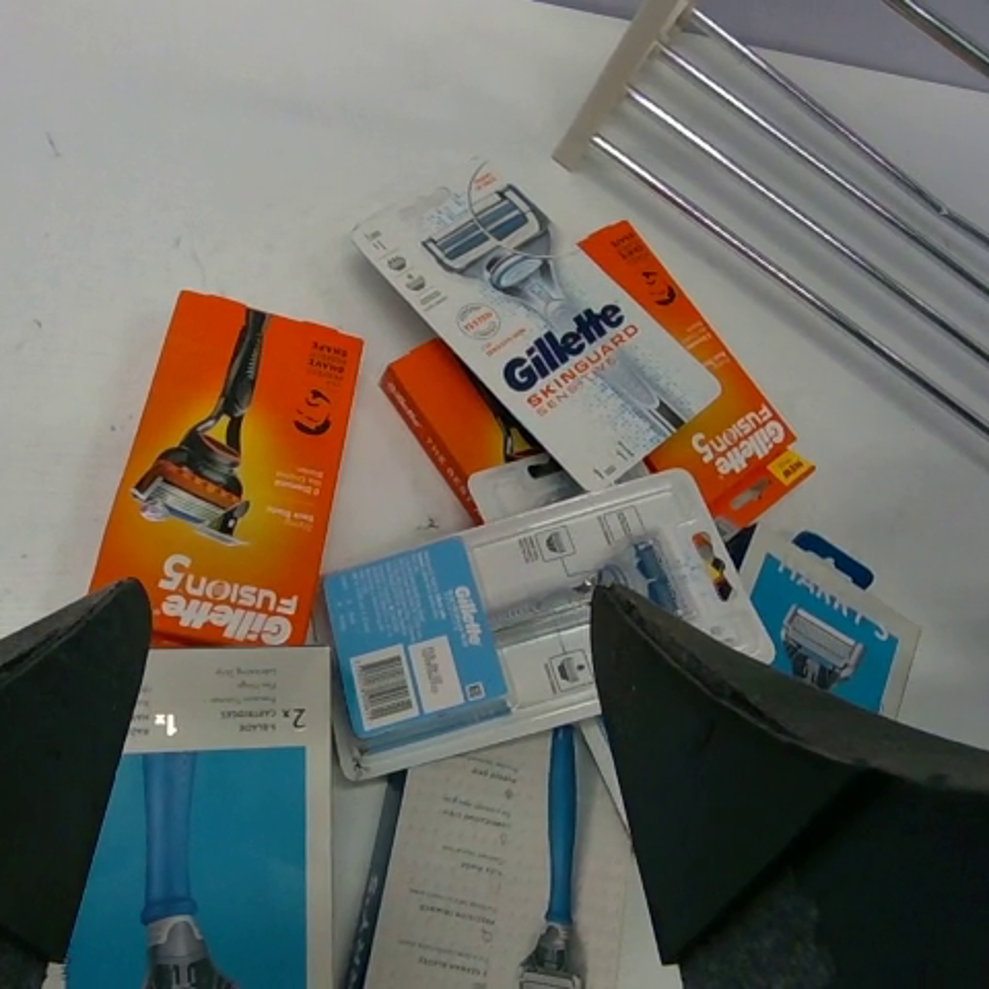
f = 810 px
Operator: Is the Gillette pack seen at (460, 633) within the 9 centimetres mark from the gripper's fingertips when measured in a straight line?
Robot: No.
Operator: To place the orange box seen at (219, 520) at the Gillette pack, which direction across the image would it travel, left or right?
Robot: Right.
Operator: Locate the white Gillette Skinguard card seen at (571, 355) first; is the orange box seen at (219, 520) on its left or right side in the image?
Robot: Left.
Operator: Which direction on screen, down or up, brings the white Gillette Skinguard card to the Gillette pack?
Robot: Down.
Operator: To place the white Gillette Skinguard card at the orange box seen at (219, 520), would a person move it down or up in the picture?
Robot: Down.
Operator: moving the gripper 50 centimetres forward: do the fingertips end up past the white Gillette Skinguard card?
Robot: Yes.
